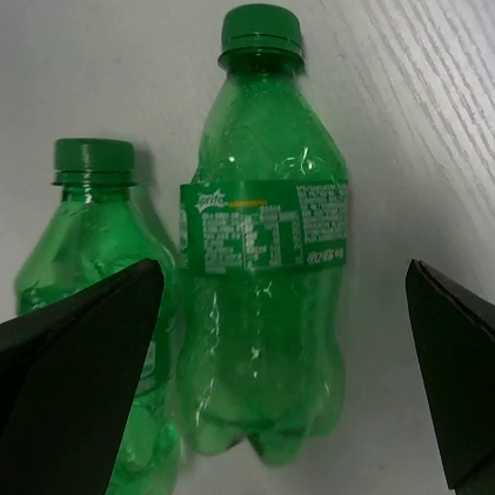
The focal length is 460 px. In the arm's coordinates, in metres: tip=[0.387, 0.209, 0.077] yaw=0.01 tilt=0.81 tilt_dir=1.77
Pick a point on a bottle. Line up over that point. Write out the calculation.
Bottle: at (263, 201)
Going straight down, the gripper lands at: (283, 271)
Offset right in the image: about -0.006 m
Offset up in the image: about 0.022 m
Image right, in the arm's axes = (cos(yaw), sin(yaw)) = (cos(0.01), sin(0.01)) = (1.000, 0.010)
Image up, in the arm's axes = (-sin(yaw), cos(yaw)) = (-0.010, 1.000)
Move = offset right * image right + offset up * image up = -0.006 * (1.000, 0.010) + 0.022 * (-0.010, 1.000) = (-0.006, 0.022) m
Goal = tip + move = (0.387, 0.209) + (-0.006, 0.022) = (0.381, 0.231) m
Distance to move = sqrt((-0.006)^2 + 0.022^2) = 0.023 m
Lined up before moving (within 0.02 m)? 0.023 >= 0.02, so no
